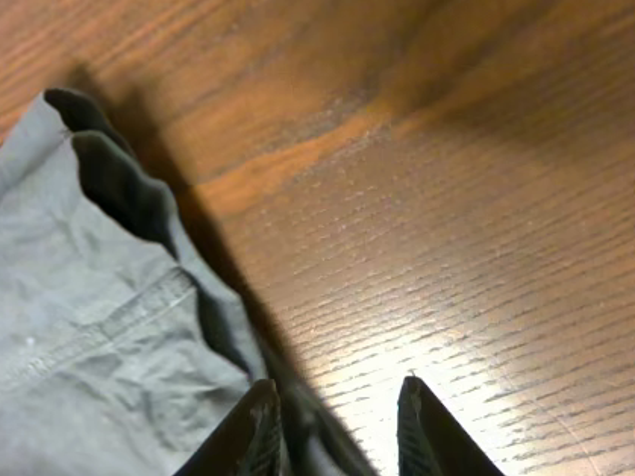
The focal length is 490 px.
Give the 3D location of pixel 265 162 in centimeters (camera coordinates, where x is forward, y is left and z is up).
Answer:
(20.1, 2.1, 3.1)

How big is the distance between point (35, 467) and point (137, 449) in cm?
6.6

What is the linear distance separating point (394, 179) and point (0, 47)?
0.625 feet

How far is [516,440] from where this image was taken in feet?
0.619

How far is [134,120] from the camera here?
21.5cm

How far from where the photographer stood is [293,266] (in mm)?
204

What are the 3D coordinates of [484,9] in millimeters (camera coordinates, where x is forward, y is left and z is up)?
(170, -59, 81)

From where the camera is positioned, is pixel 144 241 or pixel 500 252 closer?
pixel 500 252

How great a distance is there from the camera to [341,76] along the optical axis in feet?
0.615

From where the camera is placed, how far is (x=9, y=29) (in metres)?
0.226

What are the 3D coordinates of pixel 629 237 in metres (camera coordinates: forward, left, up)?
(0.167, -0.110, 0.000)

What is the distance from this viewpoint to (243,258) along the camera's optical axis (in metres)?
0.210

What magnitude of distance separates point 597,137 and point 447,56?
0.196 feet

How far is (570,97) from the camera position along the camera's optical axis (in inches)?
6.56

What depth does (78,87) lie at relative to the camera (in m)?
0.220

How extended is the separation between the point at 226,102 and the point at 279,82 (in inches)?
0.95

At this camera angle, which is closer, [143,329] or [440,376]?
[440,376]

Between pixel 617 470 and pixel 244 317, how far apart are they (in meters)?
0.156

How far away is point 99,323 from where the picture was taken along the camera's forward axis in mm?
230

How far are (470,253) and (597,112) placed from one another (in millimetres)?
66

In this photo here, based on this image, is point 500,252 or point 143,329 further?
point 143,329
